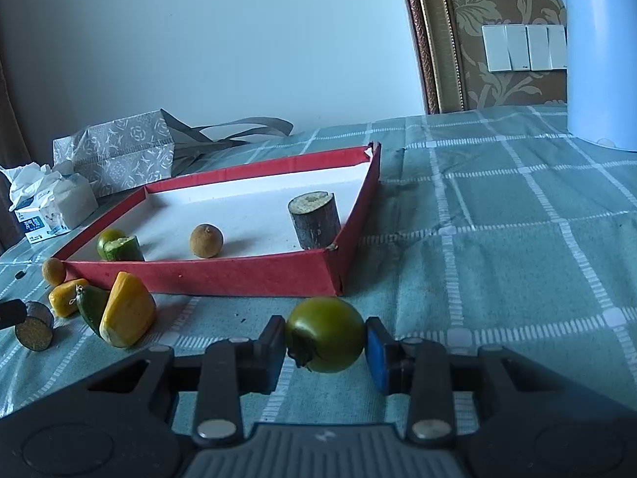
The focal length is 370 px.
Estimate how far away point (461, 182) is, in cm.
32.3
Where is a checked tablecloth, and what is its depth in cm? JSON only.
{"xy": [558, 242], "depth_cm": 21.3}
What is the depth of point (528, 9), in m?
0.500
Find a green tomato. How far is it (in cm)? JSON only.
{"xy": [326, 334], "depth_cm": 12.5}
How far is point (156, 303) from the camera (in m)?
0.258
